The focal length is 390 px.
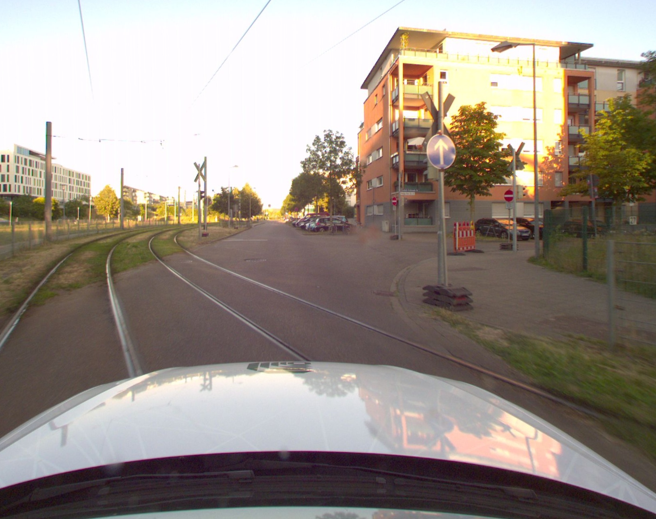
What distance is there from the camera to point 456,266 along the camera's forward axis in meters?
12.6

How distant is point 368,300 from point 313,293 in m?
1.11

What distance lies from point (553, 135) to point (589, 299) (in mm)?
34967

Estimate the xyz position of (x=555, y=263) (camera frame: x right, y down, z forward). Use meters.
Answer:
(6.47, 0.05, 12.52)

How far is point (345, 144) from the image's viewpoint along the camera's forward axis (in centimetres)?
3324

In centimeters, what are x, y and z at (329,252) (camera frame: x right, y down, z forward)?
(-6, -32, 1651)

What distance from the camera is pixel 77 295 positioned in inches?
279

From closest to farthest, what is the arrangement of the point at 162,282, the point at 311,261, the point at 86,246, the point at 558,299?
the point at 558,299 < the point at 162,282 < the point at 311,261 < the point at 86,246

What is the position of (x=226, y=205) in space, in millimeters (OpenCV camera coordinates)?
(-12767, -6554, 46720)

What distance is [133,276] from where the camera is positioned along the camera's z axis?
373 inches

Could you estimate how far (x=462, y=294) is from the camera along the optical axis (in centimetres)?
791

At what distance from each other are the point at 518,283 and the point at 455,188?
2264 centimetres

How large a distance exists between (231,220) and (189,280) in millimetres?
44125

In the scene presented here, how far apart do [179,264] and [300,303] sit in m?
6.34

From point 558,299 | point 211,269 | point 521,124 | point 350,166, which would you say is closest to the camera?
point 558,299

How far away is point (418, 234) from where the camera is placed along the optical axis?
3115cm

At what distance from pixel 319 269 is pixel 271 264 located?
177 cm

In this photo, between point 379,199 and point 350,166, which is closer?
point 350,166

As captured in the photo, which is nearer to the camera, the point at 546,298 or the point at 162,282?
the point at 546,298

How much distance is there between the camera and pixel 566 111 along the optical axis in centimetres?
3729

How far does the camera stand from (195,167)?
22095 millimetres

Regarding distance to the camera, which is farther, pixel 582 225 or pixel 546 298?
pixel 582 225

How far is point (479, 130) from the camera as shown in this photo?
28.5 metres
